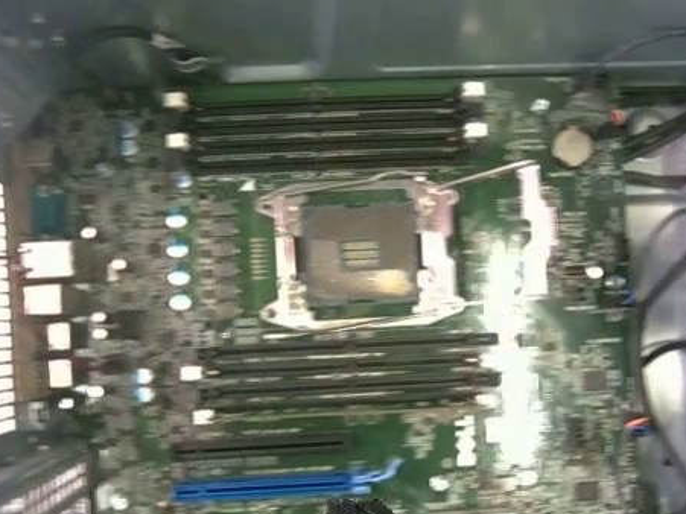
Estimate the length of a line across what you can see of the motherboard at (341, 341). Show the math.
Real size ~ 28.1 cm
Edges: (81, 348), (624, 335)
Size in pixels = sqrt((624 - 81)**2 + (348 - 335)**2) = 543 px
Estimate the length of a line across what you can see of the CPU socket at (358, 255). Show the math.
Real size ~ 8.6 cm
Edges: (278, 259), (446, 251)
Size in pixels = sqrt((446 - 278)**2 + (259 - 251)**2) = 168 px
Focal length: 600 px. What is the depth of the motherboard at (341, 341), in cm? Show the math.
Distance = focal length * real size / size in pixels = 600 * 28.1 / 543 = 31.0 cm
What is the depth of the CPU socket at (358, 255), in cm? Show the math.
Distance = focal length * real size / size in pixels = 600 * 8.6 / 168 = 30.7 cm
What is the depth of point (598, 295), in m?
0.314
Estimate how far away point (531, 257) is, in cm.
26.2
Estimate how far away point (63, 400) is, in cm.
29.6
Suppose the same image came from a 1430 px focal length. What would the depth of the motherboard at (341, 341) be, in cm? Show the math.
Distance = focal length * real size / size in pixels = 1430 * 28.1 / 543 = 74.0 cm
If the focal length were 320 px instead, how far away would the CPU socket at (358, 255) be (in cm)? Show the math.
Distance = focal length * real size / size in pixels = 320 * 8.6 / 168 = 16.4 cm
